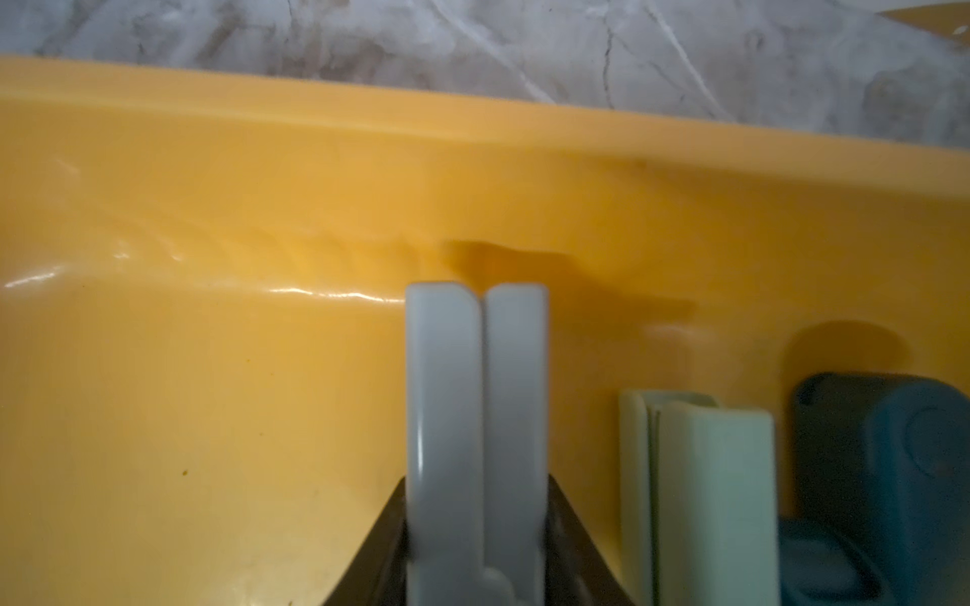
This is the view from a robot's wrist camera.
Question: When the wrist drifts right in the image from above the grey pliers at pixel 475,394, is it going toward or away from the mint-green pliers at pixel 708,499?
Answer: toward

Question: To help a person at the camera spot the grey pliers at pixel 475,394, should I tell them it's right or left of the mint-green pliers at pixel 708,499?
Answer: left

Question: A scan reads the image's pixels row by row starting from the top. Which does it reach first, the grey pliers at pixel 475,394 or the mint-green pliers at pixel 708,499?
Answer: the grey pliers

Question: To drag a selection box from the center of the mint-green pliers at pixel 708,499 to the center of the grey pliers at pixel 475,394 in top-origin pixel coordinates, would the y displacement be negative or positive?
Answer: negative

